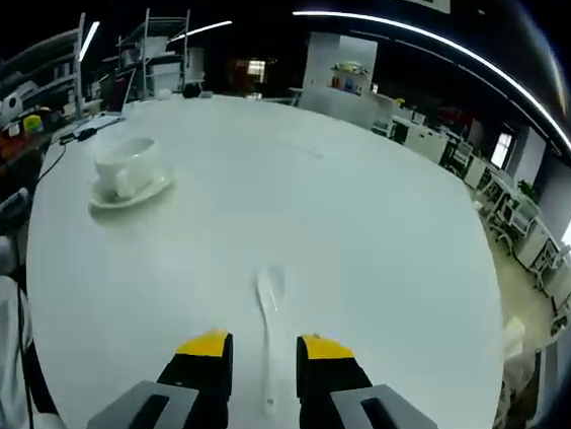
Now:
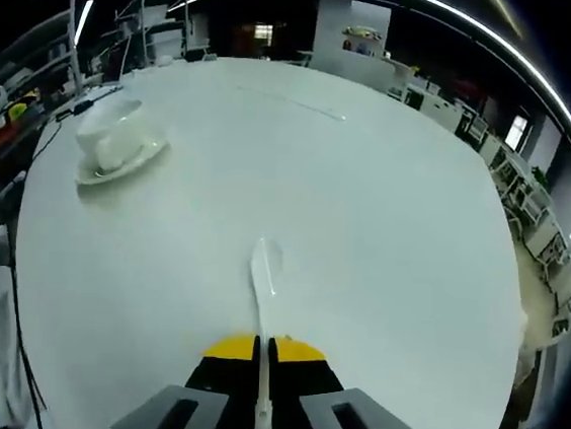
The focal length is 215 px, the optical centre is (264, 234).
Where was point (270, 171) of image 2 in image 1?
[264, 206]
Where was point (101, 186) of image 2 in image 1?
[114, 211]
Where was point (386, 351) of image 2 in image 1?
[367, 350]
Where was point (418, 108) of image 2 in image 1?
[404, 140]
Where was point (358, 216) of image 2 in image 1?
[339, 242]
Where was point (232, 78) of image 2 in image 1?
[228, 118]
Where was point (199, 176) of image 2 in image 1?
[204, 209]
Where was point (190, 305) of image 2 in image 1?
[199, 312]
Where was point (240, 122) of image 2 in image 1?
[237, 162]
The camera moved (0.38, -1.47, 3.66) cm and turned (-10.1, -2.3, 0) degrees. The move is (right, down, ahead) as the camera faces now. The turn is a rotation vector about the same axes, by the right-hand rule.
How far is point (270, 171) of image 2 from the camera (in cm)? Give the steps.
Same point in image 1: (264, 206)
Lens distortion: small
Corrected for the turn = (264, 206) rotated by (10.1, 2.3, 0) degrees = (273, 166)
Parallax in y = 166 - 171 = -5 px, too small to triangulate
Estimated depth: about 23.1 cm
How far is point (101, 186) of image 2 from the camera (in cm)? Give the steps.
Same point in image 1: (114, 211)
Lens distortion: too large to triangulate
Estimated depth: about 21.1 cm
